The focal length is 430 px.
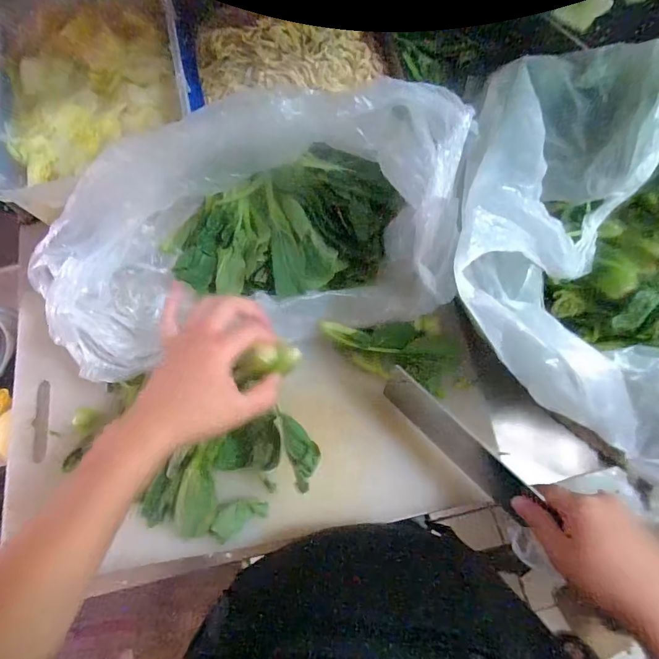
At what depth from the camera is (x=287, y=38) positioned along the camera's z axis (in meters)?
0.586

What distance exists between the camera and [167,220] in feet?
1.719

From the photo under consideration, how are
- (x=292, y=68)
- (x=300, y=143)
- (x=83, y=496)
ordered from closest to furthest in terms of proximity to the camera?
(x=83, y=496)
(x=300, y=143)
(x=292, y=68)

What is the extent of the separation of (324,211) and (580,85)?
0.288m

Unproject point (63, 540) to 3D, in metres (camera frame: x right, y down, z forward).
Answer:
(-0.181, 0.144, 0.290)

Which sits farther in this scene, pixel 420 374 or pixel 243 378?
pixel 420 374

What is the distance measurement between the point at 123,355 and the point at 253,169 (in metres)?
0.239

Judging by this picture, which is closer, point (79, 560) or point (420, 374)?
point (79, 560)

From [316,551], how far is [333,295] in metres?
0.260

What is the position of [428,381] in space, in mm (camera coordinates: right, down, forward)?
(111, 58, 475)

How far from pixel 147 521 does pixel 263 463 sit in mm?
148

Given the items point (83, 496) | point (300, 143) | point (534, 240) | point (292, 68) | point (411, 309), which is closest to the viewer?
point (83, 496)

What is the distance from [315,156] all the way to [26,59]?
16.04 inches

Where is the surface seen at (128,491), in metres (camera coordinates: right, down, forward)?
(-0.147, 0.118, 0.311)

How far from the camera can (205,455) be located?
0.422m

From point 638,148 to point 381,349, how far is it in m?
0.293

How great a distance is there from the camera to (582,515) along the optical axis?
337mm

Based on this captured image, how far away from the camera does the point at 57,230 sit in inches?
15.77

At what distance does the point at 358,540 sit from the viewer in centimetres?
42.3

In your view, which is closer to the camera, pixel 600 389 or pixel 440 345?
pixel 600 389

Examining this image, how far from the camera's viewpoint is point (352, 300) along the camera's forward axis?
1.545 ft

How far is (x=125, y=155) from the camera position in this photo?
0.392 m

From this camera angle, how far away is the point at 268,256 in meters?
0.479
